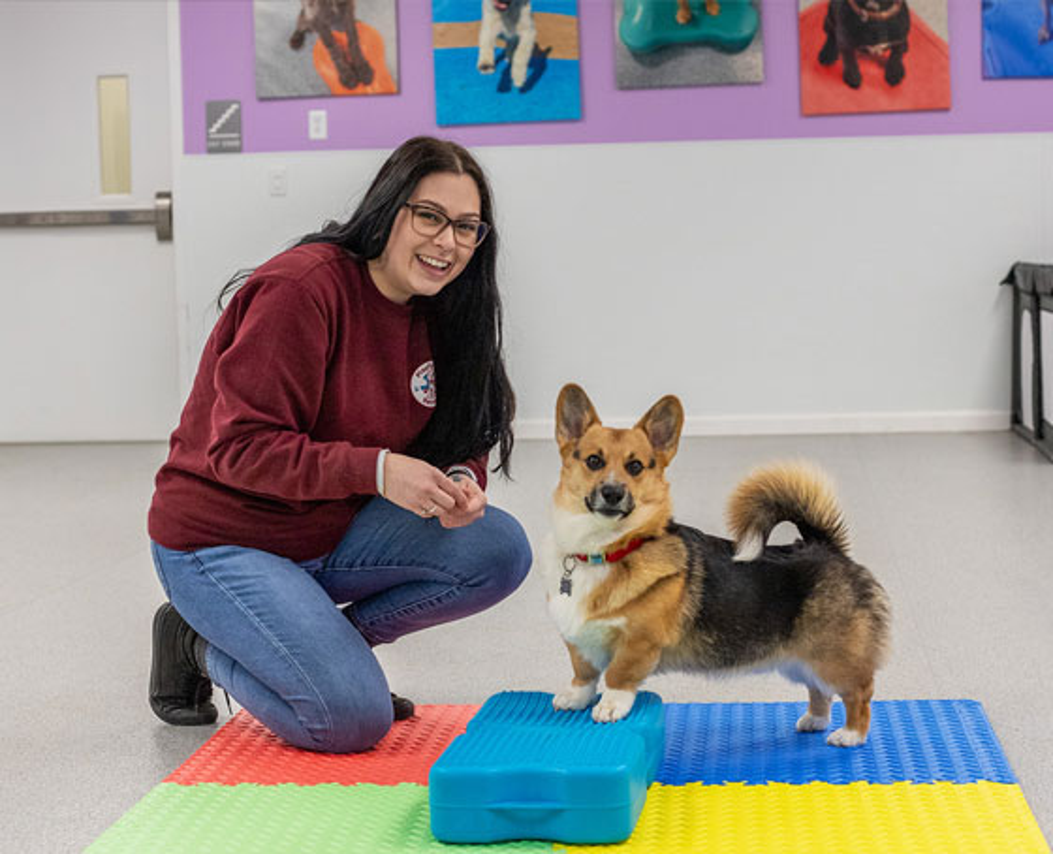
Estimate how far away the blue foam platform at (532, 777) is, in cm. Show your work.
Opposite edges: (431, 766), (659, 766)
True size ≈ 26.5 cm
Apparent size = 659 - 431 = 228 px
Focal length ≈ 1360 px
Depth = focal length * true size / apparent size = 1360 * 26.5 / 228 = 158.1 cm
